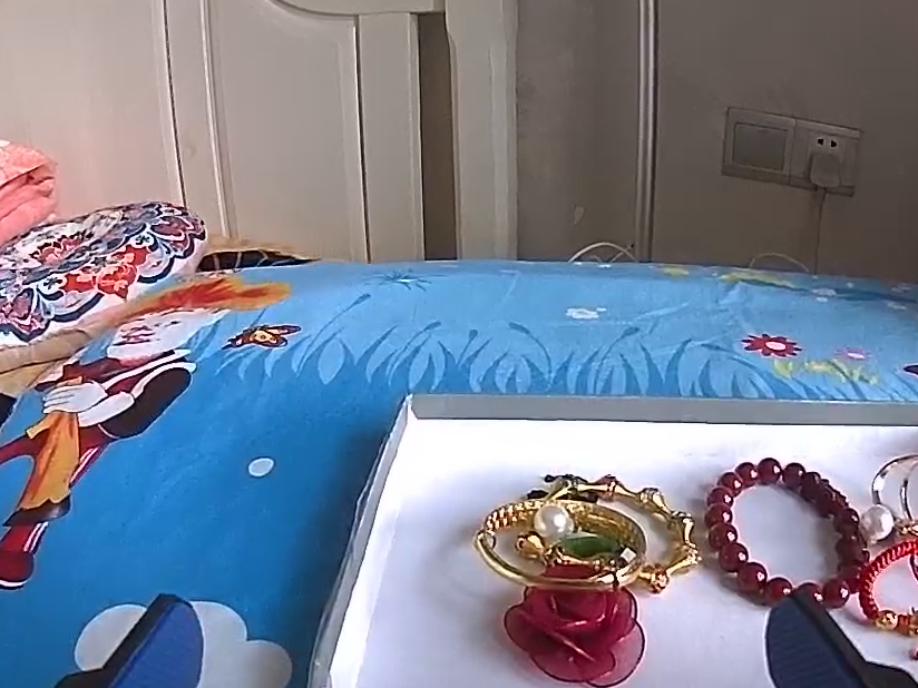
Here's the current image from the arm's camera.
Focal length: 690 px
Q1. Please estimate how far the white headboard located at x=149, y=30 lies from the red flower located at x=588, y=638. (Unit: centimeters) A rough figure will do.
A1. 105 centimeters.

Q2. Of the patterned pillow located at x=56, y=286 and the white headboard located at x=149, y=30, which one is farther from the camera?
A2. The white headboard.

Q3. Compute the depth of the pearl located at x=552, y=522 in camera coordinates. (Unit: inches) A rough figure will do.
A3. 10 inches.

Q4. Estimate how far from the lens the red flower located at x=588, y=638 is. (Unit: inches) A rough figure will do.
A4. 8 inches.

